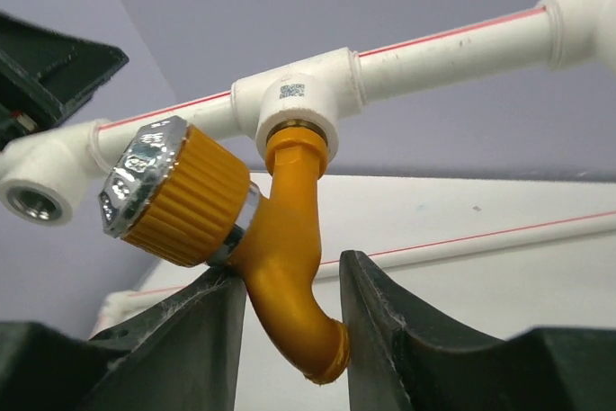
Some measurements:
**Question:** How far am I from the orange-yellow faucet seen at (187, 209), measured at the fingertips? In inches, please. Return JSON.
**Answer:** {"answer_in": 2.4}

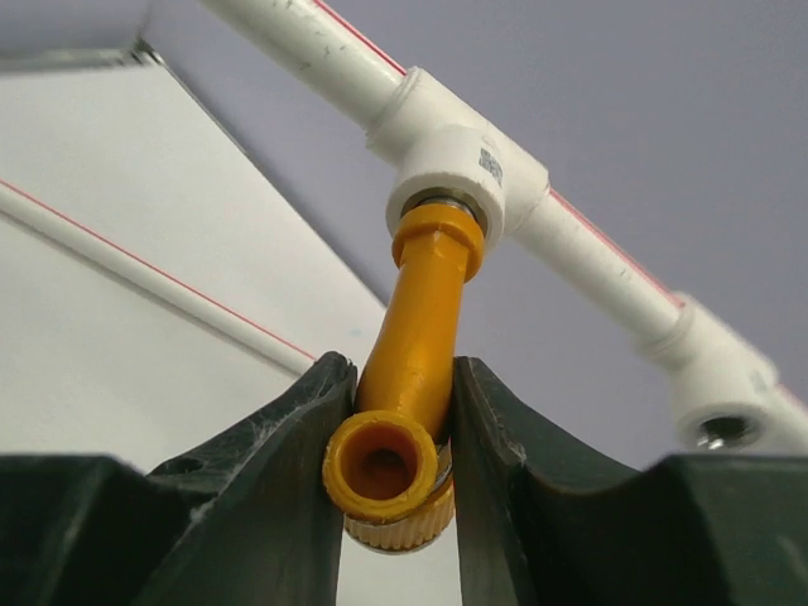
**Question:** How far am I from the orange-yellow faucet seen at (386, 479), measured at the fingertips? In inches, please. Return JSON.
**Answer:** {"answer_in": 1.8}

